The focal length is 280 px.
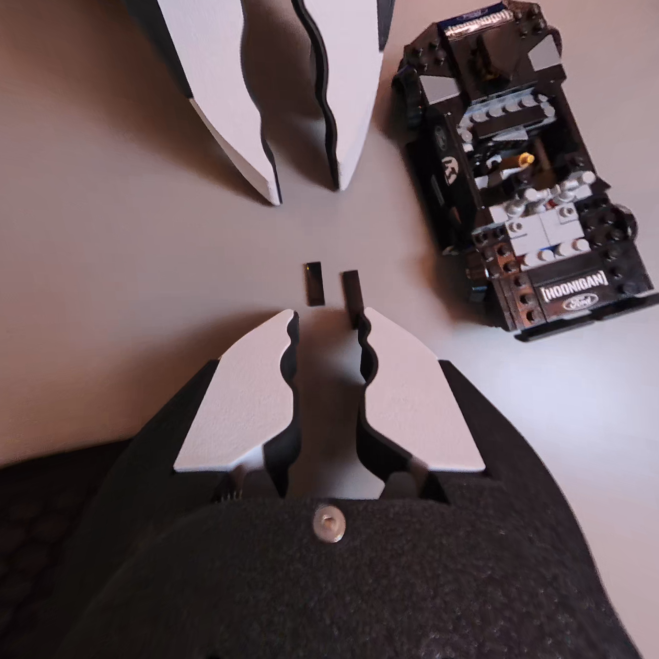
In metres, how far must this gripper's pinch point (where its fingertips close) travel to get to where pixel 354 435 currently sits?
0.066

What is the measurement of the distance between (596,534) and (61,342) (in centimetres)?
30.1

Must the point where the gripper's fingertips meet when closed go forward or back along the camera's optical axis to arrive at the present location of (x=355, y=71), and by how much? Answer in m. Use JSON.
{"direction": "back", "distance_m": 0.033}

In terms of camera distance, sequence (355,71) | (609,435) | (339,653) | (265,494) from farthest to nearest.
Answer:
1. (609,435)
2. (355,71)
3. (265,494)
4. (339,653)

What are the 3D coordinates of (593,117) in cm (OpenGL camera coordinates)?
(14.7, 11.9, -15.4)

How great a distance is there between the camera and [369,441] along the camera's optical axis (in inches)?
2.80

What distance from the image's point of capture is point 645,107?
15.3cm

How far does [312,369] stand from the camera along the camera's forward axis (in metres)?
0.151

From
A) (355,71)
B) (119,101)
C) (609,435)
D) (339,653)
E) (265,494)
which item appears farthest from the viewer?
(119,101)

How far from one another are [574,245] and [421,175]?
81 mm

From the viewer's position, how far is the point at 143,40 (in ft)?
0.557

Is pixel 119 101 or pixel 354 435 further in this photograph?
pixel 119 101

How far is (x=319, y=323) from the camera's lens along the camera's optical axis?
153 mm

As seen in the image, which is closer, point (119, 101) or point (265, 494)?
point (265, 494)

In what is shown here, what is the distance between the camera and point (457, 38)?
130mm

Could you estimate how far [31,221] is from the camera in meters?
0.164

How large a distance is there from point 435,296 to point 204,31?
14.3 cm

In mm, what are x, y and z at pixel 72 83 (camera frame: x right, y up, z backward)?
(-158, 151, -170)

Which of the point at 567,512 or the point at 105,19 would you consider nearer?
the point at 567,512

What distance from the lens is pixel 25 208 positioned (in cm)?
16.5

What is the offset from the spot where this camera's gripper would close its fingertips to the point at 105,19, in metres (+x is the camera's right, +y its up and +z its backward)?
(-0.139, 0.185, -0.028)

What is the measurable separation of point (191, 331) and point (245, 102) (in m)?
0.112

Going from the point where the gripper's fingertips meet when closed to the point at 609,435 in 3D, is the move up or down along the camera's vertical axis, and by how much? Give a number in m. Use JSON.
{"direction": "down", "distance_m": 0.062}

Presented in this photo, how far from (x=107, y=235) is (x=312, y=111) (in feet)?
0.459

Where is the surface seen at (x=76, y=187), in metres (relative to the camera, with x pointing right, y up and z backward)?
(-0.150, 0.085, -0.164)

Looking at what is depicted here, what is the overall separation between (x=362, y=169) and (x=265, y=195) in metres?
0.057

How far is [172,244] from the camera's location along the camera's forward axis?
16.0 cm
